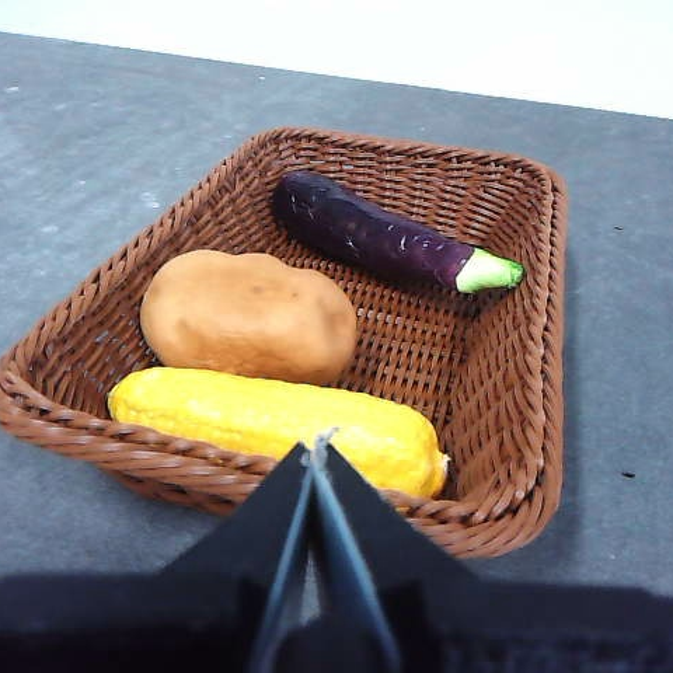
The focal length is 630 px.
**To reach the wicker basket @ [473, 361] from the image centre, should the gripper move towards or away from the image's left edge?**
away from

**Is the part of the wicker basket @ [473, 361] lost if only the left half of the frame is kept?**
yes

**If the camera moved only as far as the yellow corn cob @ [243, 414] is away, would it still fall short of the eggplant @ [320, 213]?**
yes

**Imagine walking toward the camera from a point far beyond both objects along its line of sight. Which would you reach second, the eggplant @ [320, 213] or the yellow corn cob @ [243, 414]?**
the yellow corn cob

